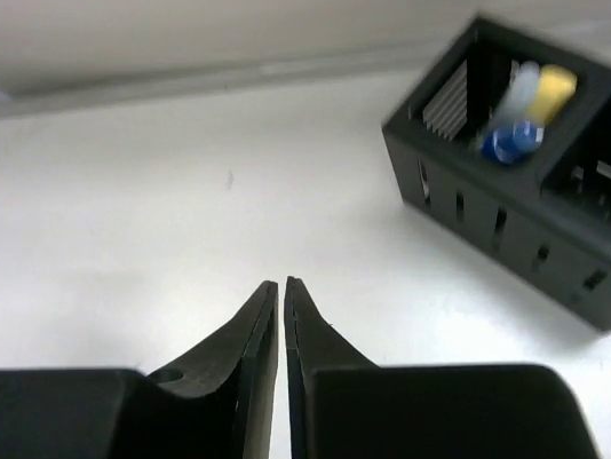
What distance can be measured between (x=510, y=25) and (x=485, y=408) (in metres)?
0.33

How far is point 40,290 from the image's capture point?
51.8 cm

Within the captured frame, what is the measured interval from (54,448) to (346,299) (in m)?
0.38

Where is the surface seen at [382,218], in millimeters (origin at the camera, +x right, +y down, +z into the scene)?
(71, -10, 417)

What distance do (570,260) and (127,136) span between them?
1.637 ft

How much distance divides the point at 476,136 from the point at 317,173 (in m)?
0.15

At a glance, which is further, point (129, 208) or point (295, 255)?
point (129, 208)

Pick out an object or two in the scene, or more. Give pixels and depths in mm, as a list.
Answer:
- yellow marker [554, 89]: 273 mm
- blue marker [509, 141]: 263 mm

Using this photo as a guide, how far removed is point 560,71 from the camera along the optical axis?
0.912 feet

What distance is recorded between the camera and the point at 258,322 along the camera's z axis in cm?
10.5

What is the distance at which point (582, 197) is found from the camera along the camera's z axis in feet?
1.14

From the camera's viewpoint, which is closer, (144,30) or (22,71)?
(144,30)

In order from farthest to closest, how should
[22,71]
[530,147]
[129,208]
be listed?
[22,71] > [129,208] > [530,147]

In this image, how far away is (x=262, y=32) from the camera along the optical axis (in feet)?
1.67

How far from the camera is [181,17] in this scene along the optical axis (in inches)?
19.49

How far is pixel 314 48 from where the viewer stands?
0.53m

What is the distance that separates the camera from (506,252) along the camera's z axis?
331 mm

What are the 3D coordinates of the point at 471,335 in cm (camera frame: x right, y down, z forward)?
(13.2, 8.5, 36.0)
